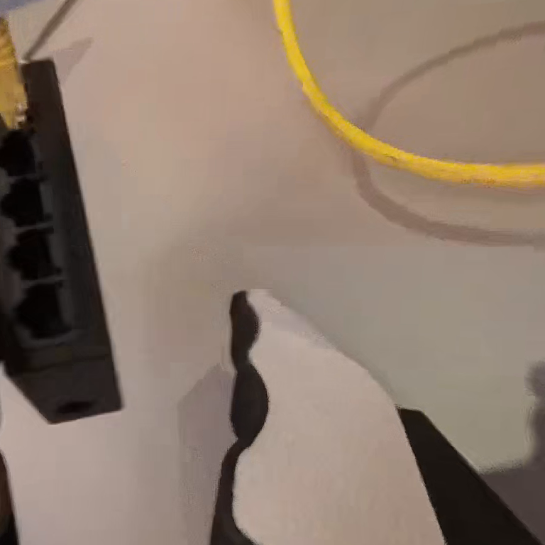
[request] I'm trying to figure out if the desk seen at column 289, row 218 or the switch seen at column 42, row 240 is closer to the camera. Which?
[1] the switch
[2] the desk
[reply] [1] the switch
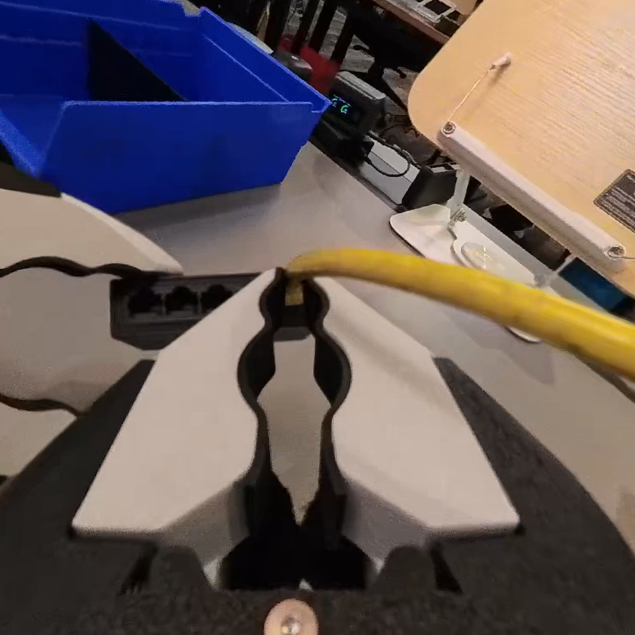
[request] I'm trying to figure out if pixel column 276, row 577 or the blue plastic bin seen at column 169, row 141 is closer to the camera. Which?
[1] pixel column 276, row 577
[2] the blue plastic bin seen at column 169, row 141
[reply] [1] pixel column 276, row 577
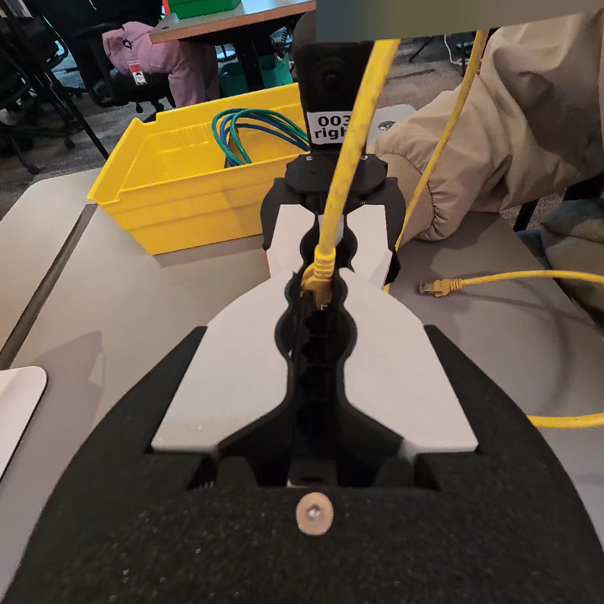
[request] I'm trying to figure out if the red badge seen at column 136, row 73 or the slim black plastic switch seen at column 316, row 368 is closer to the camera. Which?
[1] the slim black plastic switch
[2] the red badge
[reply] [1] the slim black plastic switch
